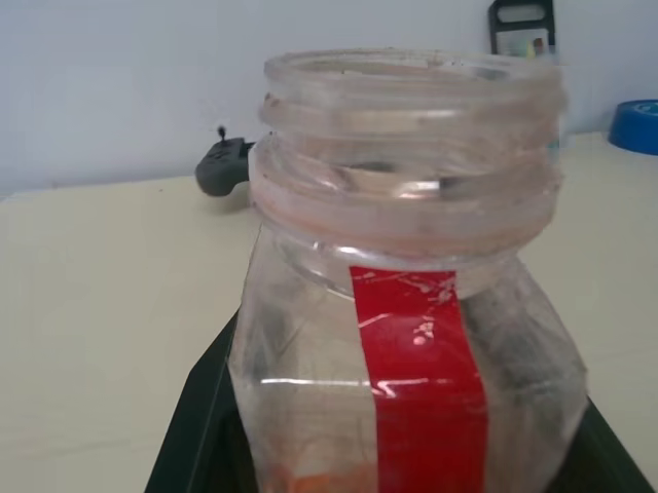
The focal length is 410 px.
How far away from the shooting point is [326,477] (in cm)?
7.2

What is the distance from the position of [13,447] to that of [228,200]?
29.8 centimetres

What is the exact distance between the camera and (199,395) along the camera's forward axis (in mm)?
69

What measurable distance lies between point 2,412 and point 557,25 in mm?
730

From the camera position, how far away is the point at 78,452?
0.215 m

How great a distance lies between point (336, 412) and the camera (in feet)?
0.255

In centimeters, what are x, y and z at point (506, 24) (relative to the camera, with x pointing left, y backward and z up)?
(-23.0, -53.2, 29.4)

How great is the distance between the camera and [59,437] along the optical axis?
224mm

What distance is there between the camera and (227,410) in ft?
0.223

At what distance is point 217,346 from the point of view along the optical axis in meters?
0.082

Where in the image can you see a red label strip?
[422,370]

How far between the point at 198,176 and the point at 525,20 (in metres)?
0.471

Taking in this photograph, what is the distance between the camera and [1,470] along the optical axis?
0.689 feet

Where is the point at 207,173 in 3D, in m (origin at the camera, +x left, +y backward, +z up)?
(0.123, -0.404, 0.073)
